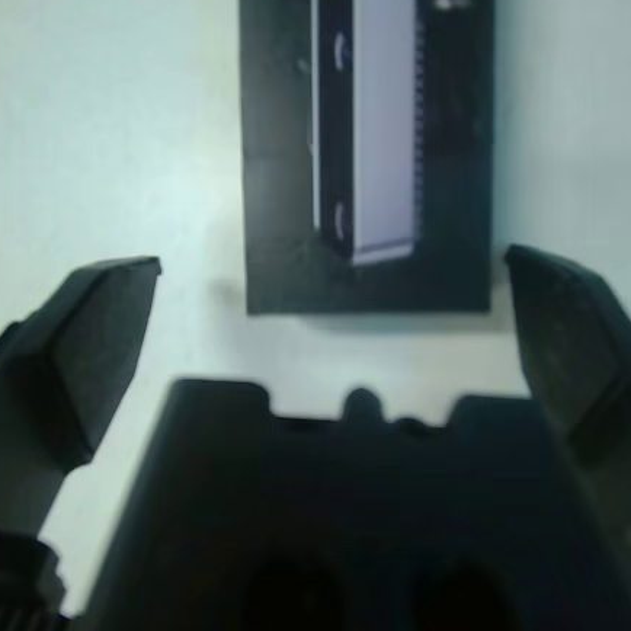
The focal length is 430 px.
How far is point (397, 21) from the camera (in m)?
0.089
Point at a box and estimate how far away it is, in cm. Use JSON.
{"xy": [368, 51], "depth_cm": 9.0}
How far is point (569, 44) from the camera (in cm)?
9.8
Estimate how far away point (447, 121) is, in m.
0.090
